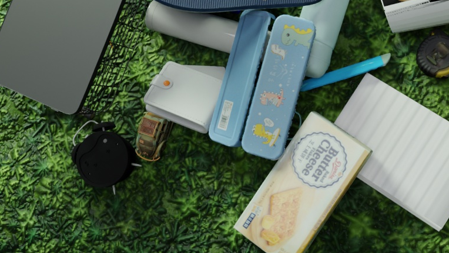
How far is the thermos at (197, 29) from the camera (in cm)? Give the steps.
Edge pixels: (146, 12), (235, 38)
Actual size across the view ~ 14.8 cm
Apparent size = sqrt((235 - 146)**2 + (38 - 12)**2) = 93 px
Focal length ~ 540 px
Depth = focal length * actual size / apparent size = 540 * 14.8 / 93 = 85.9 cm
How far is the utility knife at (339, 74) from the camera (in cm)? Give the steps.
Edge pixels: (300, 87), (390, 58)
Actual size across the view ~ 14.5 cm
Apparent size = sqrt((390 - 300)**2 + (87 - 58)**2) = 95 px
Depth = focal length * actual size / apparent size = 540 * 14.5 / 95 = 82.4 cm
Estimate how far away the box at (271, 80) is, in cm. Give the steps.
Edge pixels: (289, 15), (247, 153)
Actual size across the view ~ 21.0 cm
Apparent size = sqrt((289 - 247)**2 + (153 - 15)**2) = 144 px
Depth = focal length * actual size / apparent size = 540 * 21.0 / 144 = 78.8 cm
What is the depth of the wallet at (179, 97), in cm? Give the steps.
Edge pixels: (150, 82), (216, 101)
Actual size across the view ~ 10.9 cm
Apparent size = sqrt((216 - 150)**2 + (101 - 82)**2) = 69 px
Depth = focal length * actual size / apparent size = 540 * 10.9 / 69 = 85.3 cm
